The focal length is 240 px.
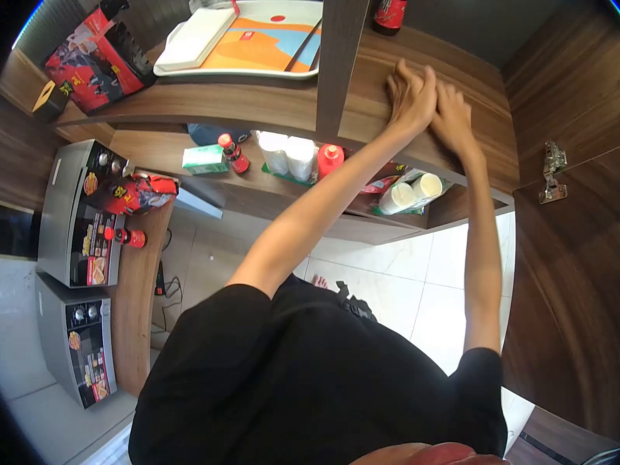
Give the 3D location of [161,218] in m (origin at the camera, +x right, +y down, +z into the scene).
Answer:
(-0.548, -0.052, 0.748)

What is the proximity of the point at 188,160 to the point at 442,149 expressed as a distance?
2.360 feet

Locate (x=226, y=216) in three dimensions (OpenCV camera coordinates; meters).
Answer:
(-0.586, -0.107, 1.592)

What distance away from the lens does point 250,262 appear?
0.26m

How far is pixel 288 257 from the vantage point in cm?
27.9

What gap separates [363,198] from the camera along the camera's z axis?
0.76m

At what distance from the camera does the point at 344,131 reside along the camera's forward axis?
1.059ft

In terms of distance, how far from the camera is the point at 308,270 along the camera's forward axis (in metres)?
1.49

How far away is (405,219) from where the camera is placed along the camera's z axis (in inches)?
29.37

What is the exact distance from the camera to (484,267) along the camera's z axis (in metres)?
0.27

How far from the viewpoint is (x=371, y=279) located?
148.2 centimetres

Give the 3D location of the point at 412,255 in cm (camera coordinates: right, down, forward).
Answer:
(70.5, 15.8, 153.2)

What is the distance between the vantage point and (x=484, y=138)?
0.32 m
